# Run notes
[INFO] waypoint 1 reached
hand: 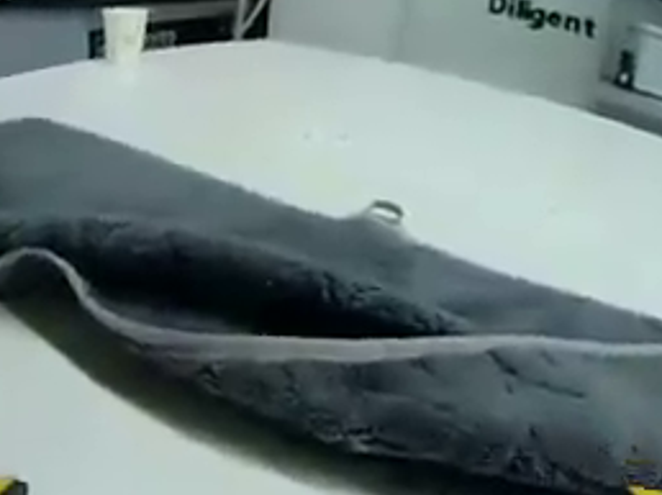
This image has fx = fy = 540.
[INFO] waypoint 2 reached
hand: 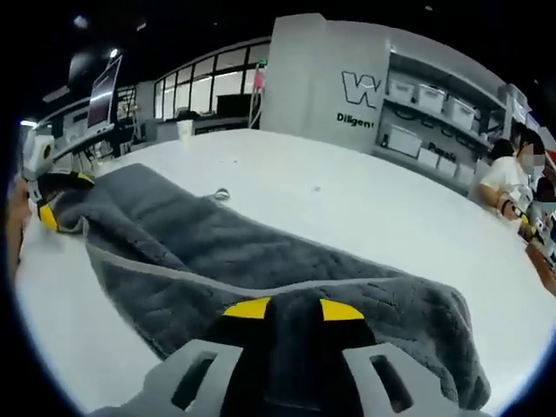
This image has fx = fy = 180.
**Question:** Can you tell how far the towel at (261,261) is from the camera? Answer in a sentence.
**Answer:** The towel at (261,261) lies at roughly 158 mm from the camera.

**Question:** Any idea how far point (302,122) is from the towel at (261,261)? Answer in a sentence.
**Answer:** The 3D distance between point (302,122) and the towel at (261,261) comes to 2582 mm.

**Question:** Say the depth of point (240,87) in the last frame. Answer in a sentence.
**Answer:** The z-distance from the camera to point (240,87) in the last frame is 3063 mm.

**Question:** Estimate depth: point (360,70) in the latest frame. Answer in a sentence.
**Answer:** Relative to the camera, point (360,70) in the latest frame sits at a depth of 1715 mm.

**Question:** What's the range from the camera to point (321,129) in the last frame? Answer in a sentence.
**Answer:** Relative to the camera, point (321,129) in the last frame sits at a depth of 2323 mm.

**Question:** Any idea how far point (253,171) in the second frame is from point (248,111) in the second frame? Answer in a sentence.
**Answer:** Going straight from point (253,171) in the second frame to point (248,111) in the second frame covers 2874 mm.

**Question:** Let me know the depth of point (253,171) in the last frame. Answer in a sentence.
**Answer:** Point (253,171) in the last frame appears at a camera distance of 360 mm.

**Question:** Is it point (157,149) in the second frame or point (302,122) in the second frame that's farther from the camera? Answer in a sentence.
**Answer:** Out of point (157,149) in the second frame and point (302,122) in the second frame, the one further from the camera is point (302,122) in the second frame.

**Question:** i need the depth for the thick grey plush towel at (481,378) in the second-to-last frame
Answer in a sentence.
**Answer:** The thick grey plush towel at (481,378) in the second-to-last frame has a depth from the camera of 172 mm.

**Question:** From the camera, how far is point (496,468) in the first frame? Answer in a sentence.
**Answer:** The range from the camera to point (496,468) in the first frame is 149 mm.

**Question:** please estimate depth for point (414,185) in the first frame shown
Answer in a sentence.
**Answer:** Point (414,185) in the first frame shown sits 412 mm from the camera.

